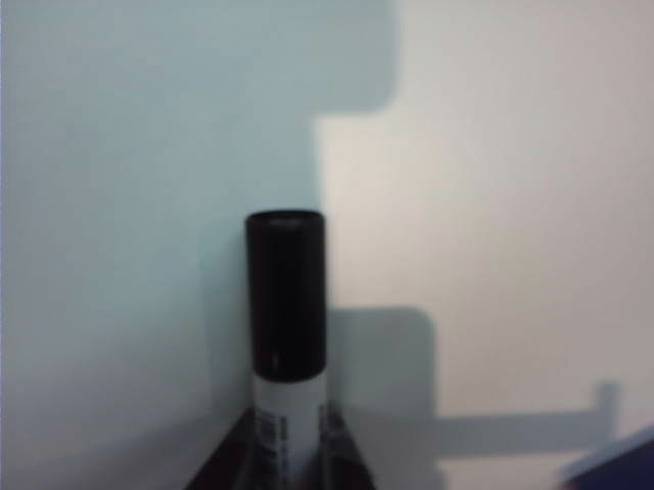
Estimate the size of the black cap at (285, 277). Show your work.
Real span ≈ 3.2 cm
Edges: (285, 210), (287, 381)
Apparent span = sqrt((287 - 285)^2 + (381 - 210)^2) = 171 px
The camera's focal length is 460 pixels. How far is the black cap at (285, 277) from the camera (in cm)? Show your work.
Distance = focal length * real span / apparent span = 460 * 3.2 / 171 = 8.6 cm
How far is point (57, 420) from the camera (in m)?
0.099
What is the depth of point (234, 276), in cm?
9.2
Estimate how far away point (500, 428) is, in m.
0.104
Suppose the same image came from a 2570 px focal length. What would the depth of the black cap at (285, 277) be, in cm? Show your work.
Distance = focal length * real span / apparent span = 2570 * 3.2 / 171 = 48.1 cm
